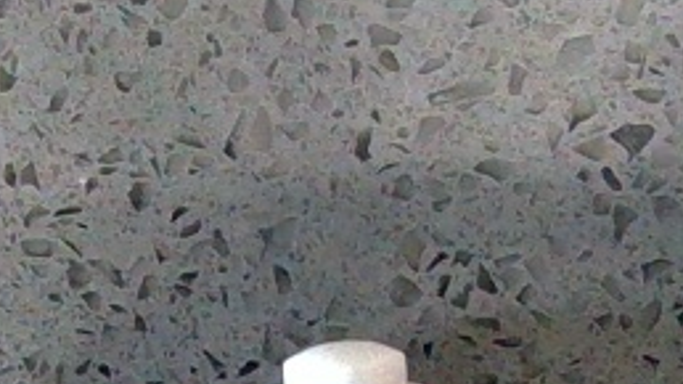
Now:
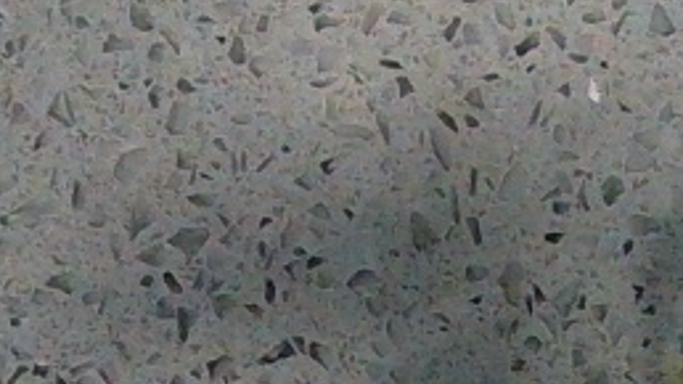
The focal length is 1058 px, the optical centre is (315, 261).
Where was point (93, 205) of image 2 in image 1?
[533, 90]
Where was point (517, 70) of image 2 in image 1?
out of view
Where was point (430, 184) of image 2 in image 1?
out of view
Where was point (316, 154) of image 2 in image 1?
out of view
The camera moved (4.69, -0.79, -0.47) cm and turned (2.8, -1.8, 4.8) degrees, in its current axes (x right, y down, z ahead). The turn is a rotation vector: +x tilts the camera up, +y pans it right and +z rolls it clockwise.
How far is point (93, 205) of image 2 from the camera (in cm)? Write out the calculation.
Match in image 1: (533, 90)
Lens distortion: small
Corrected for the turn = (533, 90) rotated by (-2.8, 1.8, -4.8) degrees = (553, 123)
Parallax in x = 553 - 93 = 460 px
Pixels from centre = 553 - 315 = 238 px
Depth = (focal length * move right - pixels from centre * move ahead) / parallax = (1058 * 4.69 - 238 * (-0.47)) / 460 = (4962.02 - (-111.86)) / 460 = 5073.88 / 460 = 11.0 cm
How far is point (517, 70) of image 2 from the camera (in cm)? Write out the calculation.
Match in image 1: out of view, so can't triangulate
Depth ~ 10.6 cm
